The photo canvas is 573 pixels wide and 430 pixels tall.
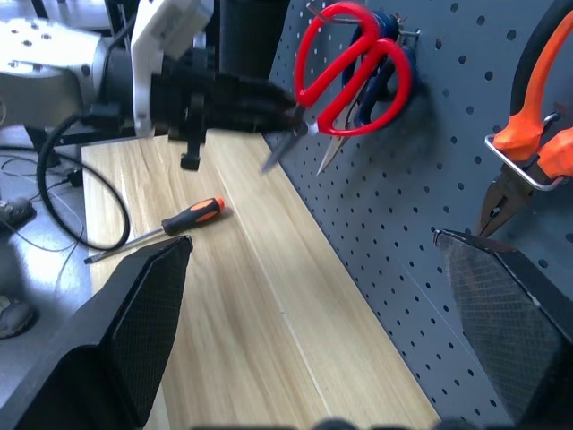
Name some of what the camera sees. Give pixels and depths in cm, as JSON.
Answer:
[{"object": "screwdriver", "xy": [166, 229], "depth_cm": 44.7}]

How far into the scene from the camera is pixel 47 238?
126.5cm

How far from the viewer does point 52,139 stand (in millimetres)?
240

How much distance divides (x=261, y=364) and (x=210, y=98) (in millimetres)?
255

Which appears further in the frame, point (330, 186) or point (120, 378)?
point (330, 186)

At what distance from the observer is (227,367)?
0.344 meters

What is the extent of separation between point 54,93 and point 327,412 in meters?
0.337

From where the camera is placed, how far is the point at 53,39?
216mm

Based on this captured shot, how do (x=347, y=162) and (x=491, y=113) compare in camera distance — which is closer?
(x=491, y=113)

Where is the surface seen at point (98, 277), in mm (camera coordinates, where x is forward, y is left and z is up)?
(399, 210, -71)

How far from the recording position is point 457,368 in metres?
0.300

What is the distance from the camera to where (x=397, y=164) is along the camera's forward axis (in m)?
0.309

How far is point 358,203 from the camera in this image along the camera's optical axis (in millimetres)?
383

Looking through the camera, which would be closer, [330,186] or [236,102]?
[236,102]

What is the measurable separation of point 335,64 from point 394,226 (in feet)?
0.524

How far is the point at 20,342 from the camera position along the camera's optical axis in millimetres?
1001

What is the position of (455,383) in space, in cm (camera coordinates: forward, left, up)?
(30.7, -15.2, -14.8)

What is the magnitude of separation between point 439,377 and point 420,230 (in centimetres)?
14.2
